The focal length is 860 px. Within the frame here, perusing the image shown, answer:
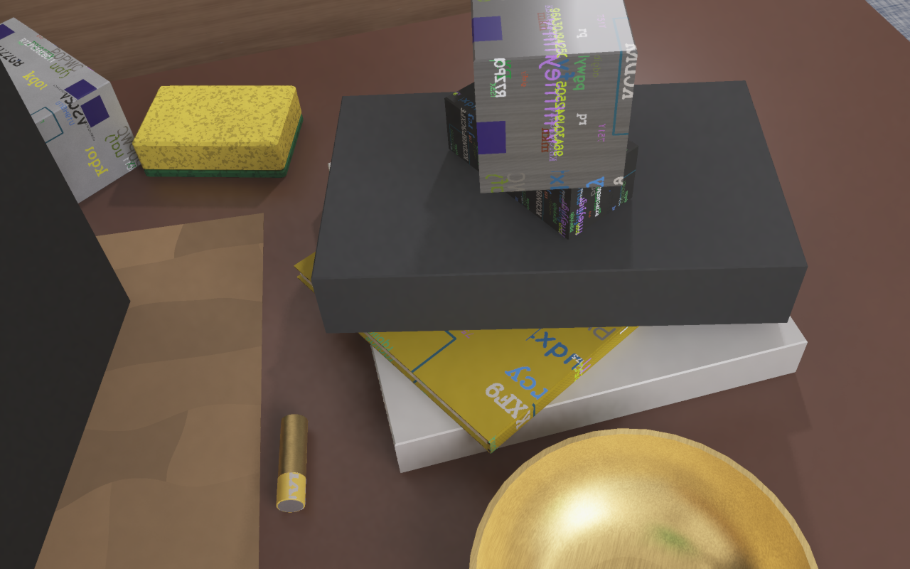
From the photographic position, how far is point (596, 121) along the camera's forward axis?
37.5 cm

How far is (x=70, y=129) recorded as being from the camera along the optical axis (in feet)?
1.864

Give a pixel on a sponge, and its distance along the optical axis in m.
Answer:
(220, 131), 0.594 m

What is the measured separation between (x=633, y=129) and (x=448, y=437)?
20.2cm

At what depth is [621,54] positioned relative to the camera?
34.9 centimetres

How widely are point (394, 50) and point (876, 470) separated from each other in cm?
46.7

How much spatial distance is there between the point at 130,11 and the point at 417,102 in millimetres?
447

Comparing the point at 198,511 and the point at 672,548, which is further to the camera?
the point at 198,511

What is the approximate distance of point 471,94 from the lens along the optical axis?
457 millimetres

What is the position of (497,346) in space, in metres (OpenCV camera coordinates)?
(0.022, 0.032, 0.449)

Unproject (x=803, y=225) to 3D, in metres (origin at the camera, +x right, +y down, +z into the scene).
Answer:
(0.220, -0.038, 0.546)

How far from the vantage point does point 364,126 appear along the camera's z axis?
503 mm

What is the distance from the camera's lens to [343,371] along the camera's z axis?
49.3 cm

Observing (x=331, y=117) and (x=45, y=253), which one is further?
(x=331, y=117)

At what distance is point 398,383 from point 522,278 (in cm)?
8.7

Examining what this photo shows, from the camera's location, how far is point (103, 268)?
503 mm

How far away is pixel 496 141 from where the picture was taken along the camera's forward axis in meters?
0.383
